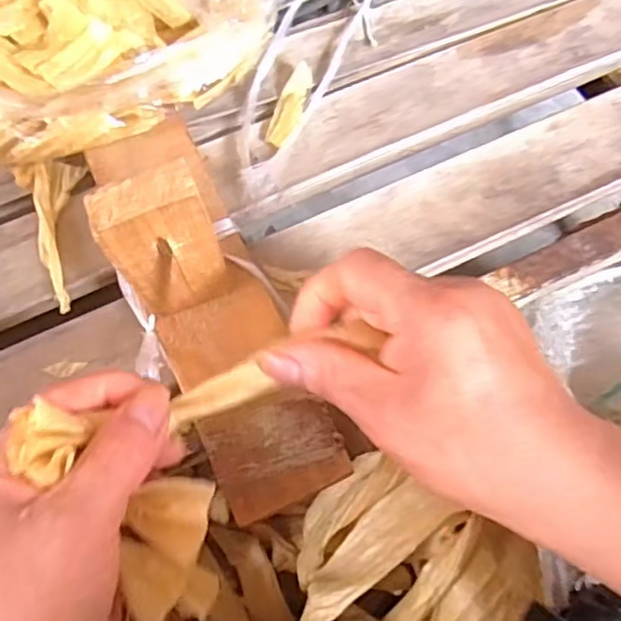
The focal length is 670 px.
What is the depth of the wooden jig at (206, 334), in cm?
30.5
